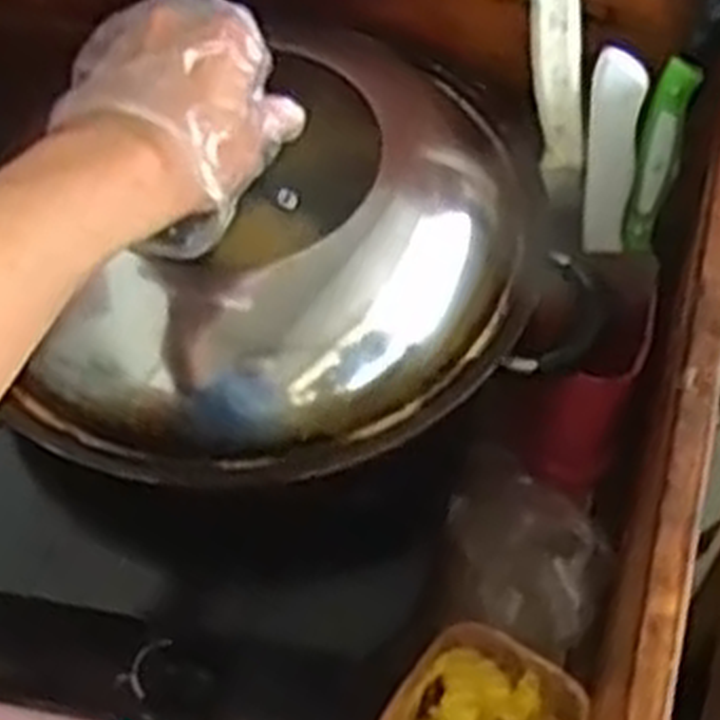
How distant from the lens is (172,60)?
55.8 cm

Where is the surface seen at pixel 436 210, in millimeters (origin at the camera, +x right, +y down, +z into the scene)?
(42, -83, 718)

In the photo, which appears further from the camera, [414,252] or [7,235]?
[414,252]

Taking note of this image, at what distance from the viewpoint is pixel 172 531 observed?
909 millimetres

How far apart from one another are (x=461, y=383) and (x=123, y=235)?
20.7 cm

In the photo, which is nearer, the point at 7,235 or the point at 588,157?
the point at 7,235

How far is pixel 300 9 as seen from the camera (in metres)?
0.77

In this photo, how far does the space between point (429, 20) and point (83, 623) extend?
407 millimetres

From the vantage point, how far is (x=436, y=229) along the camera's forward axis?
0.72 metres

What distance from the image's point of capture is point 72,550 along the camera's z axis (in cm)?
87.3

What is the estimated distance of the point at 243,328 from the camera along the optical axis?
2.223 feet

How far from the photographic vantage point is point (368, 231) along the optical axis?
2.257 ft

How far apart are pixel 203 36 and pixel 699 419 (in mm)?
272

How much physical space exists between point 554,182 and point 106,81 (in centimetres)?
27.4

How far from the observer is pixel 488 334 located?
67.5 cm

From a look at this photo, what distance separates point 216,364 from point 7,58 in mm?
272

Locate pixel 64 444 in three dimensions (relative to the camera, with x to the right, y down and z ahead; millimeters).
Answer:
(-145, 42, 651)

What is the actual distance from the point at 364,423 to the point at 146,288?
153 mm

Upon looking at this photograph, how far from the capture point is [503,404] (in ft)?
2.92

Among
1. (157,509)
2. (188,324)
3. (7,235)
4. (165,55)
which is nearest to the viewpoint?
(7,235)

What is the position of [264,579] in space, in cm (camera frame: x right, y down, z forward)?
(-6.9, 16.0, 95.2)

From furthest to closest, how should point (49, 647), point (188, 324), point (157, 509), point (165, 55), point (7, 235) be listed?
point (157, 509), point (49, 647), point (188, 324), point (165, 55), point (7, 235)
